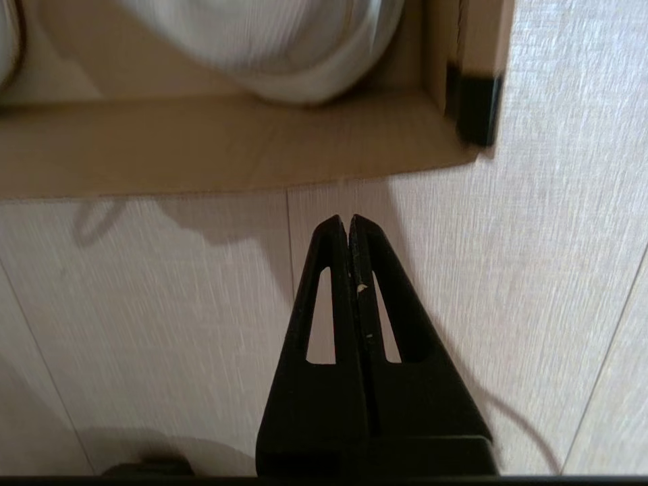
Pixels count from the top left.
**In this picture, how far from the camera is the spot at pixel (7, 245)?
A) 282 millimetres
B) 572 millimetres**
A) 282 millimetres

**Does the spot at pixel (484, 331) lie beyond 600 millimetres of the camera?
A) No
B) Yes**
A) No

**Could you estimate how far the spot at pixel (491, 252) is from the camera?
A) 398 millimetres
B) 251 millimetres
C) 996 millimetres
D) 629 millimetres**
B) 251 millimetres

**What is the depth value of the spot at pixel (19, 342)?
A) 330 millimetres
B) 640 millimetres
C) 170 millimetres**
A) 330 millimetres

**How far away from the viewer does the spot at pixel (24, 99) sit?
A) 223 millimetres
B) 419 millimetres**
A) 223 millimetres

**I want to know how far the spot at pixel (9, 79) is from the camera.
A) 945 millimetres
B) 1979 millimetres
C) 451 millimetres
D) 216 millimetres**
D) 216 millimetres

